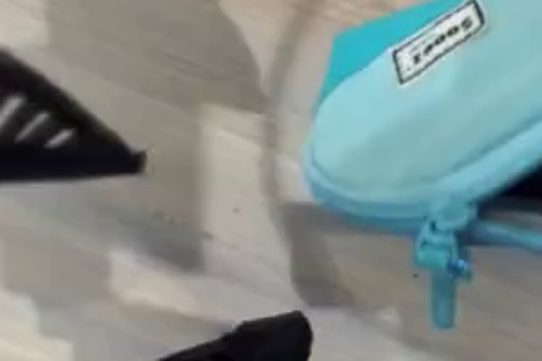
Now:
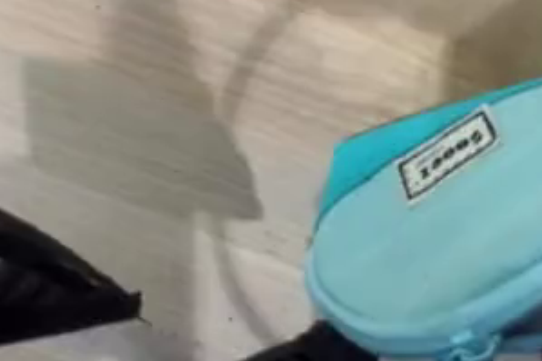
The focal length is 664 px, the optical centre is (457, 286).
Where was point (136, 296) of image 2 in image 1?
[141, 155]
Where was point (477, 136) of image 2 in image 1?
[467, 23]
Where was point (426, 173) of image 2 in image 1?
[418, 59]
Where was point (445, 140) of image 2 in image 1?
[437, 28]
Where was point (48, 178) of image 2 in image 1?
[66, 67]
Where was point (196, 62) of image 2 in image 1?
out of view
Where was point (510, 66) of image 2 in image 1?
out of view
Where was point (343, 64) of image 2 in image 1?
out of view
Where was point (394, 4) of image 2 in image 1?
out of view
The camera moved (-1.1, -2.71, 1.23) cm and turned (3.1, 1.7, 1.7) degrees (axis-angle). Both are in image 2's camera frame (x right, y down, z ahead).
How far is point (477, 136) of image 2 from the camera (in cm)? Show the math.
Same point in image 1: (467, 23)
Lens distortion: small
With the camera's turn undone = (467, 23) rotated by (-3.1, -1.7, -1.7) degrees = (440, 64)
Parallax in y = 64 - 136 = -72 px
Pixels from centre = 64 - 286 = -222 px
Depth = (focal length * move down - pixels from centre * move ahead) / parallax = (664 * (-2.71) - (-222) * 1.23) / (-72) = (-1799.44 - (-273.06)) / (-72) = -1526.38 / (-72) = 21.2 cm
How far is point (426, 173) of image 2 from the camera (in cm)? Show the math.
Same point in image 1: (418, 59)
Lens distortion: small
With the camera's turn undone = (418, 59) rotated by (-3.1, -1.7, -1.7) degrees = (393, 99)
Parallax in y = 99 - 173 = -74 px
Pixels from centre = 99 - 286 = -187 px
Depth = (focal length * move down - pixels from centre * move ahead) / parallax = (664 * (-2.71) - (-187) * 1.23) / (-74) = (-1799.44 - (-230.01)) / (-74) = -1569.43 / (-74) = 21.2 cm
